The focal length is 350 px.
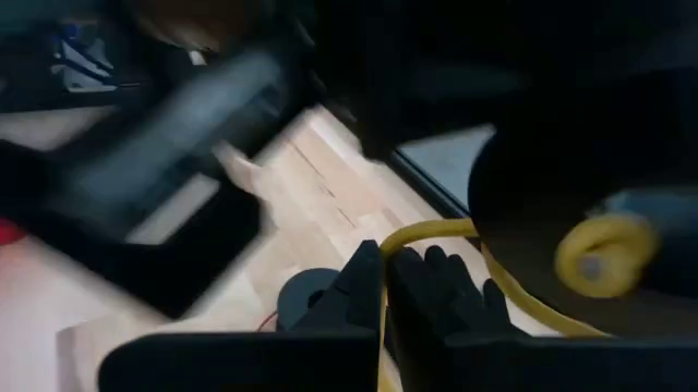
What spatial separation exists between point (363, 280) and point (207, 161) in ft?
0.133

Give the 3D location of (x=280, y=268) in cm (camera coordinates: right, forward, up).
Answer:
(-6.2, 31.4, -6.2)

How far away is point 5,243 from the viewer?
283 millimetres

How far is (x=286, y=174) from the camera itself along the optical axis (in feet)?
1.370

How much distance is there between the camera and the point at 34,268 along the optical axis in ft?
0.890

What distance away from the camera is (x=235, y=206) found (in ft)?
0.272

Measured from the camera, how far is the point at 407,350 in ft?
0.260

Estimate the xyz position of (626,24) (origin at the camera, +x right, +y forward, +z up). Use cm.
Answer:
(4.5, 5.8, 2.9)

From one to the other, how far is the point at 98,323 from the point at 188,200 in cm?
24.7

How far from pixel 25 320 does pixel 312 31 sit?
300 mm

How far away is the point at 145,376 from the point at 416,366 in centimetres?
5.4

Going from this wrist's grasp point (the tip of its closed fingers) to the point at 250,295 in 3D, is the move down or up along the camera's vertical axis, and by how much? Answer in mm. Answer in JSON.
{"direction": "down", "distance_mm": 61}

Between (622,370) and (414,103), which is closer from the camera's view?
(622,370)

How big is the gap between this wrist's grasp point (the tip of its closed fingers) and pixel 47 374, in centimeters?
24.7

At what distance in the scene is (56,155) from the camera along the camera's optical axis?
2.11 inches

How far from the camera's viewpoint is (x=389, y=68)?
7.4 centimetres

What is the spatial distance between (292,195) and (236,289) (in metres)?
0.133

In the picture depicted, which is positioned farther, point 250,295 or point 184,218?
point 250,295

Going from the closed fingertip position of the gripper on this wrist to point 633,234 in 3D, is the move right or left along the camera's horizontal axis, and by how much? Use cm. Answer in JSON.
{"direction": "right", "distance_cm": 4.0}

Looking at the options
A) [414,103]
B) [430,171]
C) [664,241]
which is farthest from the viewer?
[430,171]

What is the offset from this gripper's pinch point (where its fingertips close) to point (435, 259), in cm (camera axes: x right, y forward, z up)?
(6.8, 22.0, -3.9)

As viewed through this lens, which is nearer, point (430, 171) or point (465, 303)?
point (465, 303)

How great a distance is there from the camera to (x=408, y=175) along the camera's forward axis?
0.447 meters

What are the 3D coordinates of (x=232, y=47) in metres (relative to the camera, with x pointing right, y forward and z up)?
(-0.024, 0.070, 0.030)

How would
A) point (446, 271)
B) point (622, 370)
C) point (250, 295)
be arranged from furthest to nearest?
point (446, 271), point (250, 295), point (622, 370)

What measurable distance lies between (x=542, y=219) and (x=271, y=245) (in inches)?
11.29

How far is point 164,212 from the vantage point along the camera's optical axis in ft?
0.207
